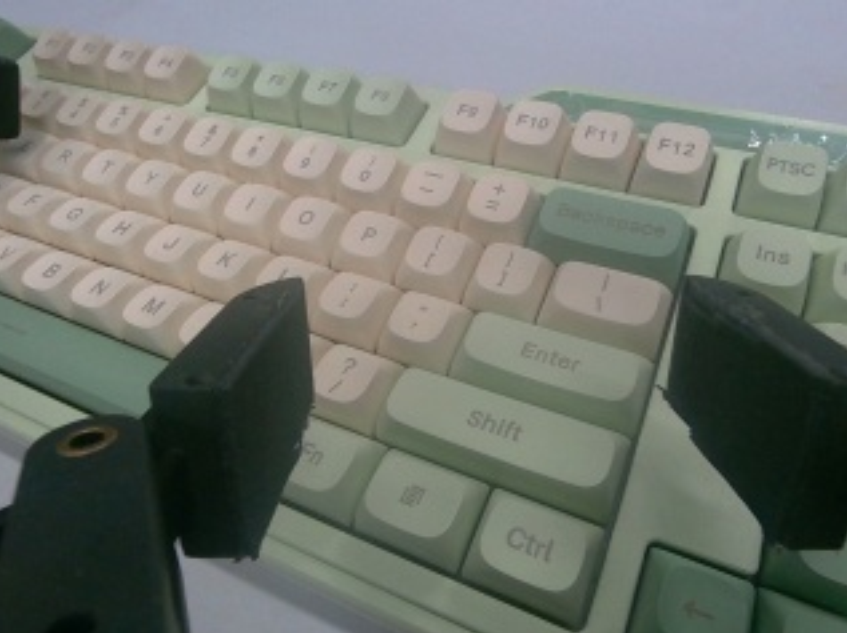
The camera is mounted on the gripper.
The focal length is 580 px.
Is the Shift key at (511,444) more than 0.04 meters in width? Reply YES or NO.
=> NO
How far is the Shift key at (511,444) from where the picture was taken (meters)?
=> 0.114 meters or so.
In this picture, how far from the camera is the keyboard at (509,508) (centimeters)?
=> Looks like 10.8 centimeters.
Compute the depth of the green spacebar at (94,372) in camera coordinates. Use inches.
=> The depth is 5.4 inches.
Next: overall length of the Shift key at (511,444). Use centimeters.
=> About 4.9 centimeters.
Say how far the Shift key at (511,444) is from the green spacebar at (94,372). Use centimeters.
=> Roughly 10.0 centimeters.
